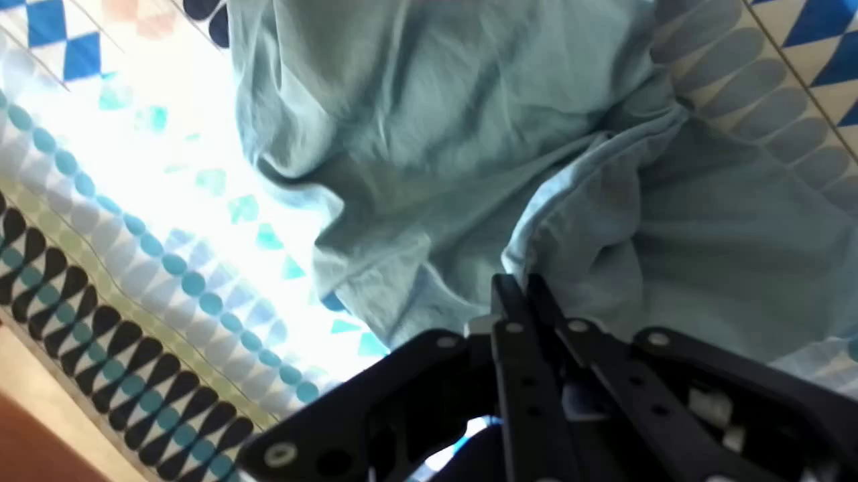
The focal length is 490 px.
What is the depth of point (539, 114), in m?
0.243
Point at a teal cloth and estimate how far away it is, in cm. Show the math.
Pixel: (466, 124)
Endpoints: (265, 180), (798, 180)
Apparent size = 798 - 265 = 533 px
Real size: about 27.3 cm
Distance = focal length * real size / apparent size = 490 * 27.3 / 533 = 25.1 cm
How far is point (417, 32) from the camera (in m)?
0.227
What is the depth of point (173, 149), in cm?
30.5
